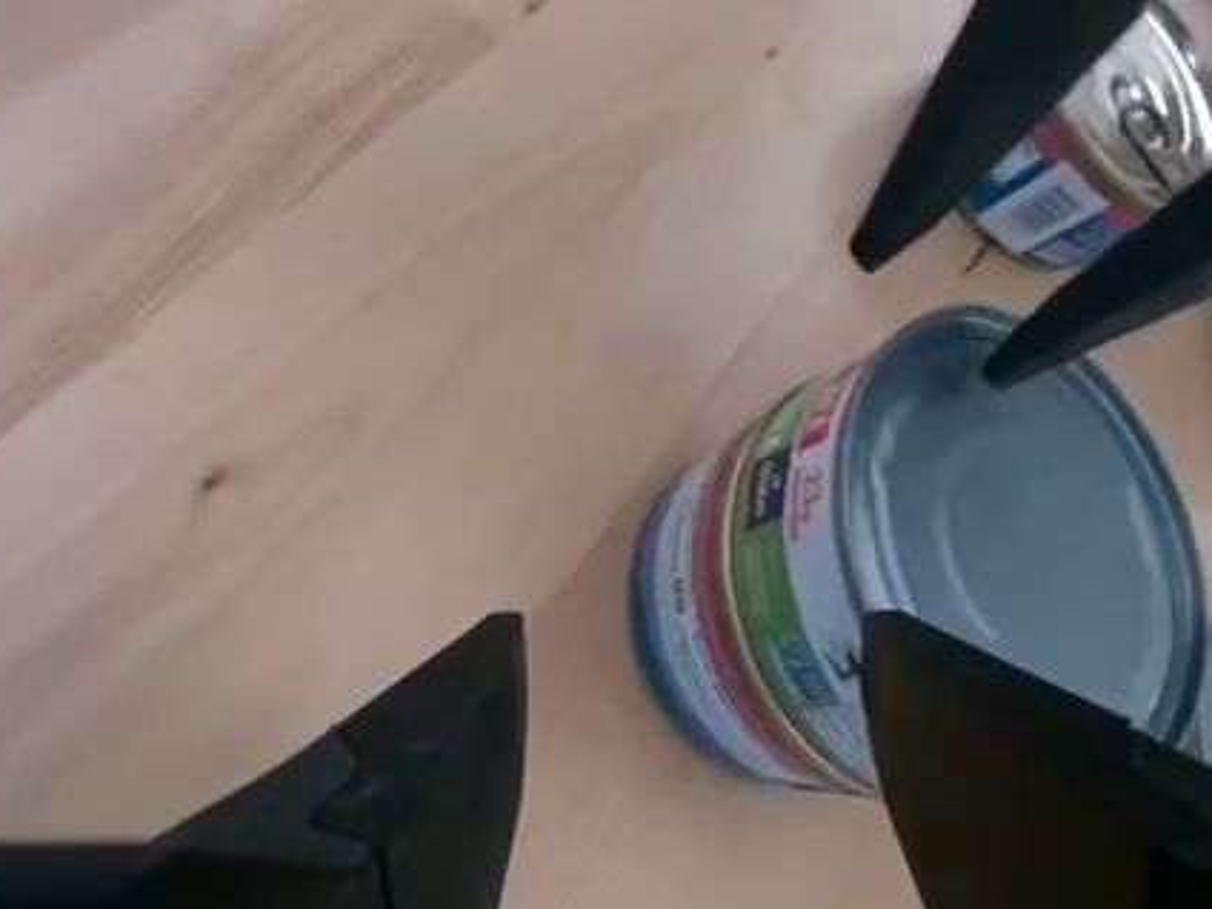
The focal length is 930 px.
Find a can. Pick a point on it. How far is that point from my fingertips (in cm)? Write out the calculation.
Where the fingertips would meet: at (682, 671), depth ≈ 10.9 cm
Can: at (1130, 138), depth ≈ 26.3 cm
Forward = object depth - fingertip depth = 26.3 - 10.9 = 15.4 cm
Right of the fingertips ≈ 14.3 cm
Down from the fingertips ≈ -12.5 cm
Distance = √(forward² + right² + down²) = √(15.4² + 14.3² + (-12.5)²) = 24.5 cm
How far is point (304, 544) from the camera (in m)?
0.177
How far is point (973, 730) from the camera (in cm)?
7.9
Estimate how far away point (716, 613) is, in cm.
17.3
